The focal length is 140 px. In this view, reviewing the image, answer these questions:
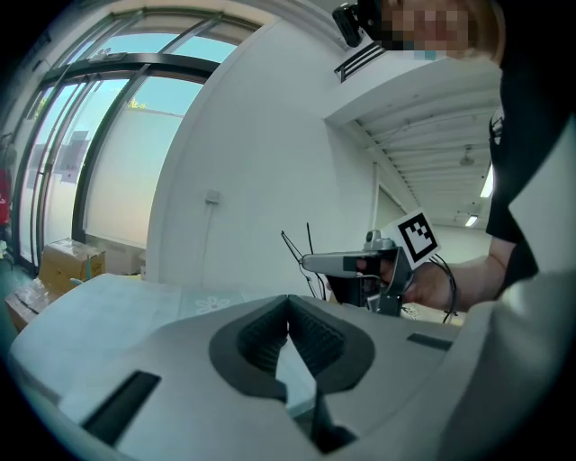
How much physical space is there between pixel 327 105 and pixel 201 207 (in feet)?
5.350

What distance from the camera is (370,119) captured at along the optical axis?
131.3 cm

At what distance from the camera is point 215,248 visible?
2.841 feet

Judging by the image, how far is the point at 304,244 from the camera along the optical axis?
1227mm

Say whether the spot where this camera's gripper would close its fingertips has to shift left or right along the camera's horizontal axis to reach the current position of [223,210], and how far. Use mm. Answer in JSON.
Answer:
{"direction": "left", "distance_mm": 453}

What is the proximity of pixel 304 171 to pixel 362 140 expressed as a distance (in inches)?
44.11

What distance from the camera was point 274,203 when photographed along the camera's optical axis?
3.467 feet

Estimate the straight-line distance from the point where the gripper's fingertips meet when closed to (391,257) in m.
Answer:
0.136

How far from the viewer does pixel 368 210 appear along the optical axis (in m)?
1.763

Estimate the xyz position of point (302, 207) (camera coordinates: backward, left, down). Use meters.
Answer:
(-1.194, -0.129, -0.201)

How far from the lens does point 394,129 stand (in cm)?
128.5

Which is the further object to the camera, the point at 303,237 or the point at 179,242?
the point at 303,237

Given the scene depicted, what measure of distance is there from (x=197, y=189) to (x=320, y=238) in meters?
1.123

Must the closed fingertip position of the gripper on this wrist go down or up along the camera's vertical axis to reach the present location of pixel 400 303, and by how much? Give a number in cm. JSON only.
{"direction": "down", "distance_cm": 5.4}

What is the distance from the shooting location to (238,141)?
88.0 cm

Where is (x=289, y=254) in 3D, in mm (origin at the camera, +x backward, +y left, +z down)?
(-1154, -8, 210)

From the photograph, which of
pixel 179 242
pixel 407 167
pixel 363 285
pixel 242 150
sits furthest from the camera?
pixel 407 167

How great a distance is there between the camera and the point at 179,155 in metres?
0.683

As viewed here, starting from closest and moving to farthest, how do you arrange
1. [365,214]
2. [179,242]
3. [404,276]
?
[404,276] → [179,242] → [365,214]

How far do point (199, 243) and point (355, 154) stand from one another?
6.609ft

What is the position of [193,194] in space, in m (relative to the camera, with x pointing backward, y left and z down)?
(-0.771, 0.625, -0.231)

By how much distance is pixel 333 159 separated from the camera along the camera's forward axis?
1.360 meters

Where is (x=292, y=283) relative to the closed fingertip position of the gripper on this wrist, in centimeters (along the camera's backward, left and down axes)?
(-107.7, -2.5, 43.1)

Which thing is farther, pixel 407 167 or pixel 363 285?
pixel 407 167

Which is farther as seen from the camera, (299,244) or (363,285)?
(299,244)

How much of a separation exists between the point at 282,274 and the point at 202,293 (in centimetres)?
68.6

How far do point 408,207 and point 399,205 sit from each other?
1.508 feet
